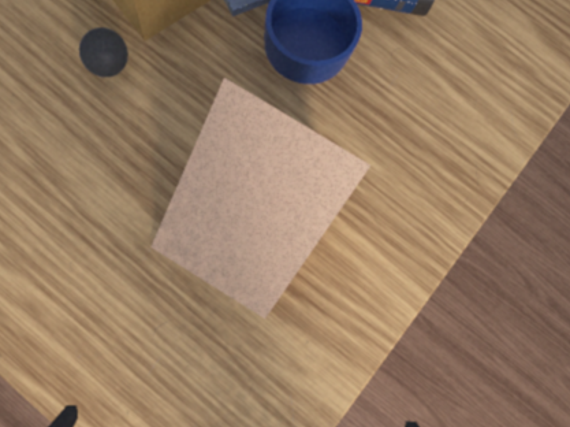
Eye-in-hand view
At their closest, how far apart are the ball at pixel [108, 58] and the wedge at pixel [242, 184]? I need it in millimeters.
109 mm

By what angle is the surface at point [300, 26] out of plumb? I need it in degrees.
90°

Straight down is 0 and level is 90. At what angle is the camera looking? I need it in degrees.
15°

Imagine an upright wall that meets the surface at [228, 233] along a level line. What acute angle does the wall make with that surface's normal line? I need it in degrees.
45°

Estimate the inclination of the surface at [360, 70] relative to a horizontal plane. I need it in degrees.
0°

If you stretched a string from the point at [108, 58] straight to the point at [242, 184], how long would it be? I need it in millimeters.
172 mm

